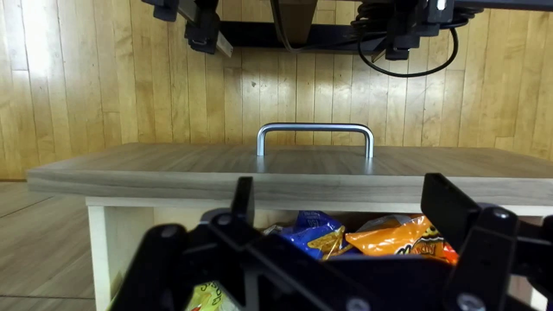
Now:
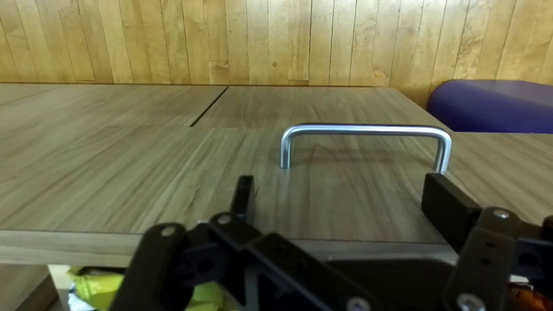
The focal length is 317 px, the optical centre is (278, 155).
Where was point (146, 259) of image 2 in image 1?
on the gripper
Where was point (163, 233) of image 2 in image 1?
on the gripper
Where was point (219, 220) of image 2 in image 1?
on the gripper
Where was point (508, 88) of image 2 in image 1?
hidden
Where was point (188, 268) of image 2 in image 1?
on the gripper
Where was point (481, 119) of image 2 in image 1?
hidden
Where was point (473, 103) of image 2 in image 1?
hidden
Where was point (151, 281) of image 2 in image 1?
on the gripper
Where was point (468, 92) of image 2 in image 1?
hidden
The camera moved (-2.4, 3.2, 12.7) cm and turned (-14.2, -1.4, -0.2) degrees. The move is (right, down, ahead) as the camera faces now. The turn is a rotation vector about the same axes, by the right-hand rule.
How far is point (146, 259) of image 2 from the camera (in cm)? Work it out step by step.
In image 1: it moves with the camera, so can't triangulate
Depth ~ 9.6 cm
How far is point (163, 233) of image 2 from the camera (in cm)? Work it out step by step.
In image 1: it moves with the camera, so can't triangulate
Depth ~ 10.6 cm
